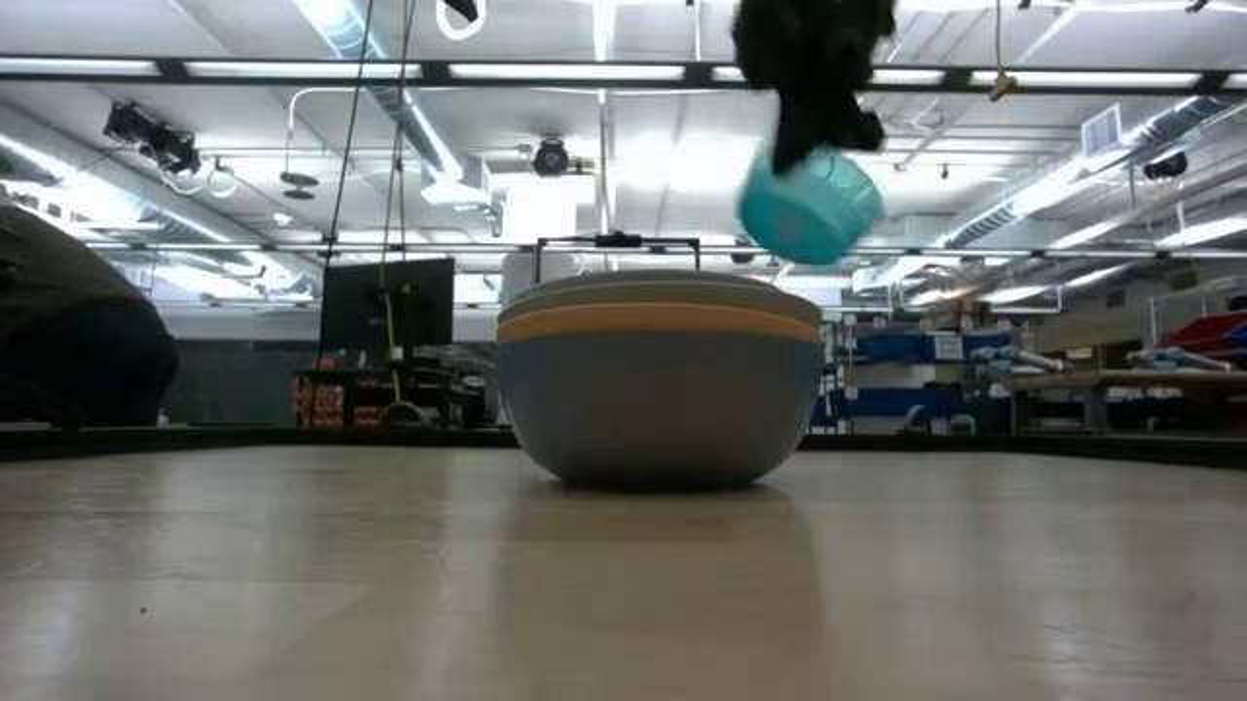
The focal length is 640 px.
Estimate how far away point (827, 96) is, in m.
0.456
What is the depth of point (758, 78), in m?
0.541
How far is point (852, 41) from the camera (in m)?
0.453
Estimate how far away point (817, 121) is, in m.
0.466
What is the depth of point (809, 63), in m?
0.451
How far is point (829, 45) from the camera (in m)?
0.448
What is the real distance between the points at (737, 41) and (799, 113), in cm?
9.5
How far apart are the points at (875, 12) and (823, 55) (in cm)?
6.0
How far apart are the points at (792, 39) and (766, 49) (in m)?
0.045
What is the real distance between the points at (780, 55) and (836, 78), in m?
0.081
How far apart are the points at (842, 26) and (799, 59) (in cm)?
4.0
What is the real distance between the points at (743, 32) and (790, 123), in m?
0.094
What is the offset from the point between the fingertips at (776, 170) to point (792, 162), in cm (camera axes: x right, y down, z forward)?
1.1, -0.5, -0.2
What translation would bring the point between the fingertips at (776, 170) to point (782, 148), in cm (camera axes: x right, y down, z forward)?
0.3, -1.4, -0.7
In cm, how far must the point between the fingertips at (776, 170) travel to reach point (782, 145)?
1.9
